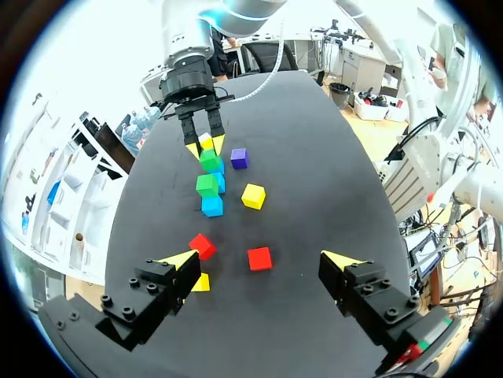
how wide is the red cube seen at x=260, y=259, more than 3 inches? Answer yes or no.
No.
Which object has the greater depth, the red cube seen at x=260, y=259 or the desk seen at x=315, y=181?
The desk.
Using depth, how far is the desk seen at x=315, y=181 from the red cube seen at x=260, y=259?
18.1 centimetres.
